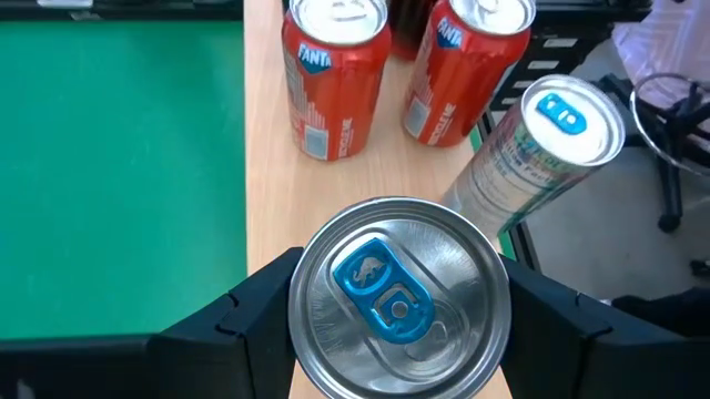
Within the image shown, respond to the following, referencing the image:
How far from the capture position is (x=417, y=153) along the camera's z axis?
1.012 feet

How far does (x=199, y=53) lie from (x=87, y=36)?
0.114 m

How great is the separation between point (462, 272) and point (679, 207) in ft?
5.629

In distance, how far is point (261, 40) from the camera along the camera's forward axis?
339 mm

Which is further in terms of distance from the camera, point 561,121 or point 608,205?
point 608,205

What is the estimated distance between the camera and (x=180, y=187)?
0.324 meters

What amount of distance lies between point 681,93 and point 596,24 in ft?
5.088

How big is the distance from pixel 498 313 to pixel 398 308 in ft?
0.079

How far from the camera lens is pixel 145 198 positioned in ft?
1.039

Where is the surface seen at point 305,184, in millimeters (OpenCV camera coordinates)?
(-42, -16, 289)

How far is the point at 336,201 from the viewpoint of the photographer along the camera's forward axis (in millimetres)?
287

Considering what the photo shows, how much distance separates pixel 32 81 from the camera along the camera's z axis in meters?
0.343

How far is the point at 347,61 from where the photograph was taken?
0.196 metres

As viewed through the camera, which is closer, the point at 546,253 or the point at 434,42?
the point at 434,42

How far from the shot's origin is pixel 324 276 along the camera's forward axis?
89 mm

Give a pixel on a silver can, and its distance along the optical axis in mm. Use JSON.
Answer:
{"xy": [401, 294], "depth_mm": 90}

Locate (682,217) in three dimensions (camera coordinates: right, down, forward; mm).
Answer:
(1251, 52, 1369)

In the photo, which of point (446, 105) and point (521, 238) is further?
point (521, 238)
